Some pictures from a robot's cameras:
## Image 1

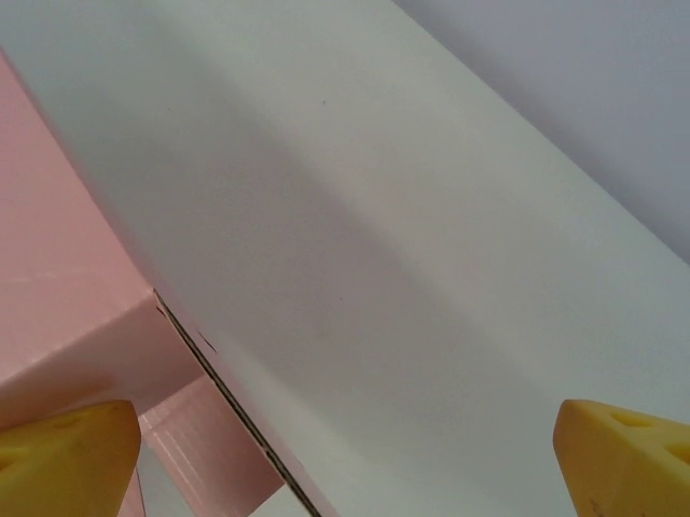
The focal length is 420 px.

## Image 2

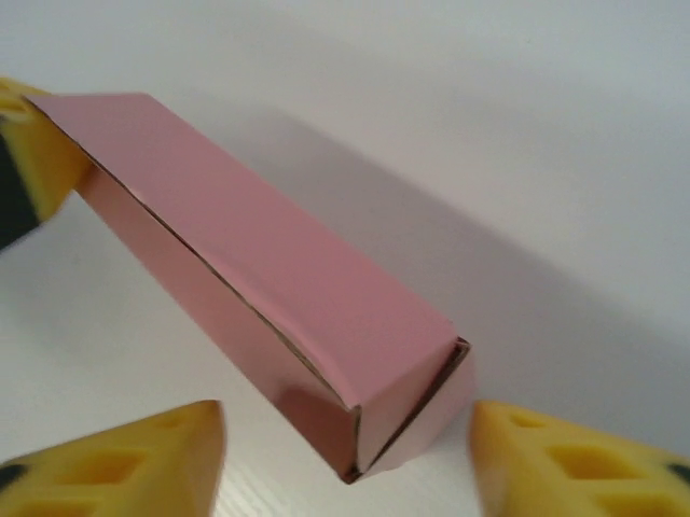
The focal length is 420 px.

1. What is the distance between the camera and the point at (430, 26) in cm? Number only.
27.4
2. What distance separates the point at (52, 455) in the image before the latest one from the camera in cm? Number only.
6.7
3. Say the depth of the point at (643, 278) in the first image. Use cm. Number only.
42.0
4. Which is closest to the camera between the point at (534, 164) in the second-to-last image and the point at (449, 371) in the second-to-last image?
point at (449, 371) in the second-to-last image
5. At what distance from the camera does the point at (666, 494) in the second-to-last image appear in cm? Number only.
6.4
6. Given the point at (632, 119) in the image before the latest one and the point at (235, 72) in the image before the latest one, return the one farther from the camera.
point at (632, 119) in the image before the latest one
